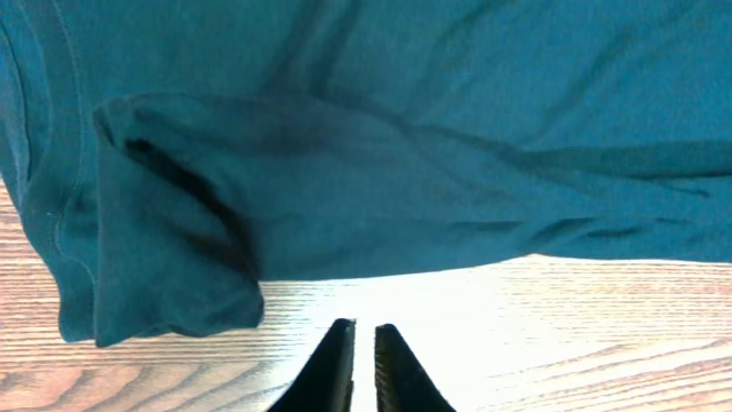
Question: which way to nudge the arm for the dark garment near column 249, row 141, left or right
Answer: left

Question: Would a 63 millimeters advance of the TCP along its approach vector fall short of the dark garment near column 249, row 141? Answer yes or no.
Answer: yes

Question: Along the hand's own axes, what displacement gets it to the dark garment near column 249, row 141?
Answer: 57 millimeters left, then 21 millimeters up, then 107 millimeters forward

